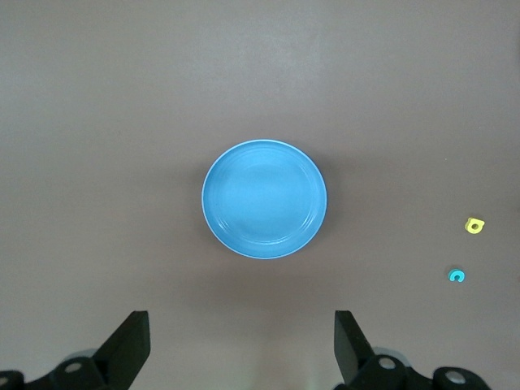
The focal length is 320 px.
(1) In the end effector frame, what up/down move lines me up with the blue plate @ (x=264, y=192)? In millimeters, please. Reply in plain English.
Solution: Moving 40 mm up aligns it.
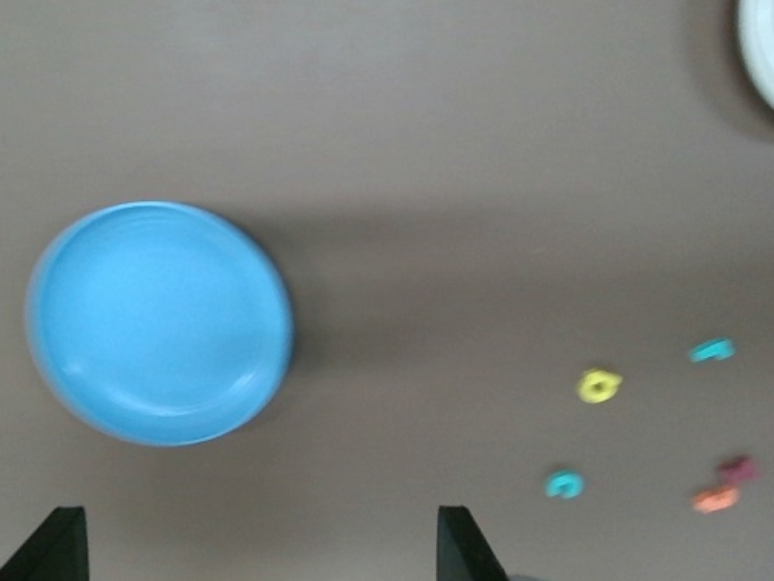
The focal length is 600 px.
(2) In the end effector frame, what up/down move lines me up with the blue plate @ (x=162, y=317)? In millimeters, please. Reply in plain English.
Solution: Moving 16 mm up aligns it.
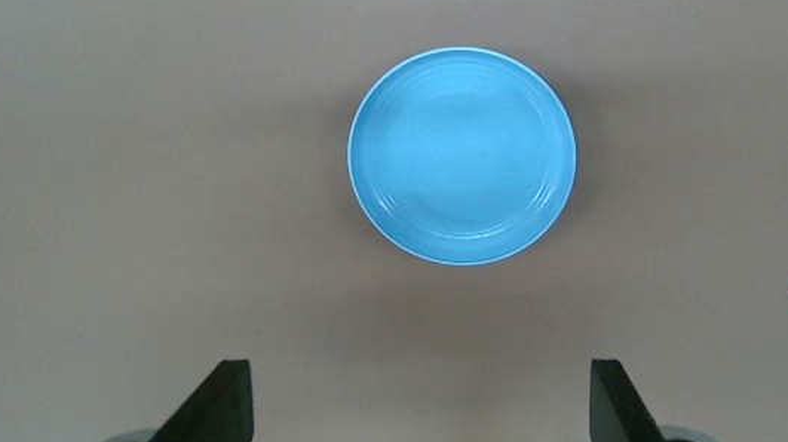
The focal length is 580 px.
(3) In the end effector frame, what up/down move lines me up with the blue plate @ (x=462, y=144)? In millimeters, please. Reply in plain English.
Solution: Moving 40 mm up aligns it.
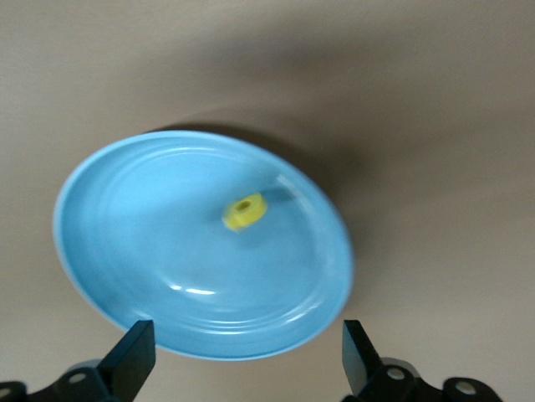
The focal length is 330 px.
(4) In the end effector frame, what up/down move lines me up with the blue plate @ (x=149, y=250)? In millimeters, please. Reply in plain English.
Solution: Moving 21 mm up aligns it.
